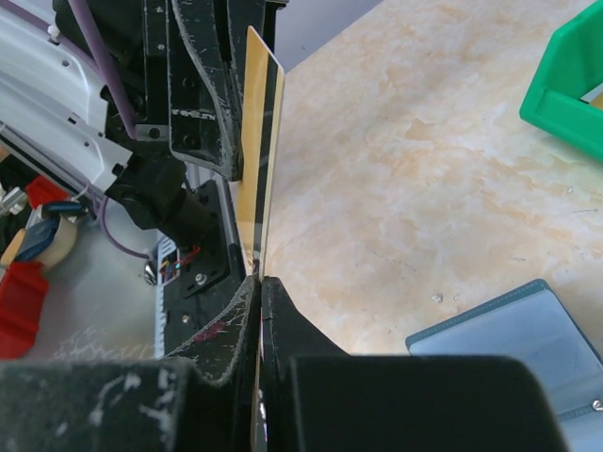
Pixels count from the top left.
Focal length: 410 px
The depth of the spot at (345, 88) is 576 millimeters.
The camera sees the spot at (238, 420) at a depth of 54 millimeters.
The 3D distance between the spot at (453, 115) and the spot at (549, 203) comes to 151 millimeters.
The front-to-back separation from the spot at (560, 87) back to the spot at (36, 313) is 312 millimeters.
